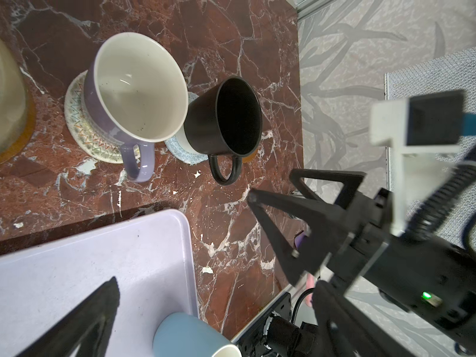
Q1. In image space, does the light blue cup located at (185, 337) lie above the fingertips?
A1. Nope

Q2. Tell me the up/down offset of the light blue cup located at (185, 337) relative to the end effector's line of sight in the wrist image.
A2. Down 0.188 m

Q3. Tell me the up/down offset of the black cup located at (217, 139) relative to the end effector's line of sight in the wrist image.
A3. Up 0.022 m

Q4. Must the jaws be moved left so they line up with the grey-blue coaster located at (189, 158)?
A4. Yep

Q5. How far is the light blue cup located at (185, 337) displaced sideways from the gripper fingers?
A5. Left 0.036 m

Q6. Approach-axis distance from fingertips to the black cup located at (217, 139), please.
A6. 0.160 m

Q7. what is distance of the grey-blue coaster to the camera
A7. 0.317 m

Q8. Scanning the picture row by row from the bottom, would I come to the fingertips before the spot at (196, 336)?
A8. Nope

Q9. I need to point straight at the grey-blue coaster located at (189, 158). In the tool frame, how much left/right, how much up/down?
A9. Left 0.040 m, down 0.029 m

